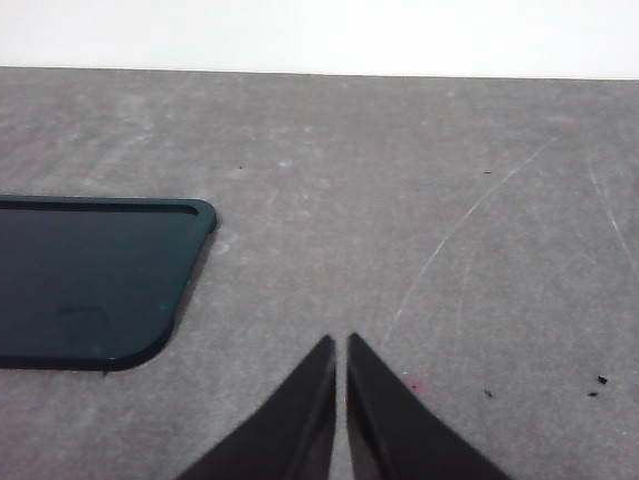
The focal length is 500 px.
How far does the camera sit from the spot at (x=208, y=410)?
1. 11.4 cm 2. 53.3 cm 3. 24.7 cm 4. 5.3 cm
3
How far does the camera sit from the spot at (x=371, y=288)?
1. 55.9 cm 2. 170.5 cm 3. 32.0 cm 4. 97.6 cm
3
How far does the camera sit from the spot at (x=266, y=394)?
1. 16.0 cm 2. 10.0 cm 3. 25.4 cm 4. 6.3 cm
3
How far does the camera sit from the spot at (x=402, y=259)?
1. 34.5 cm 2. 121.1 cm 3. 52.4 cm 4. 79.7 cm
1
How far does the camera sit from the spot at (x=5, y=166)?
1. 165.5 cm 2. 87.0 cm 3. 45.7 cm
3
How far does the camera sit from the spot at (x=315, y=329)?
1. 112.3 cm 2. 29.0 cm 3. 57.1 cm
2
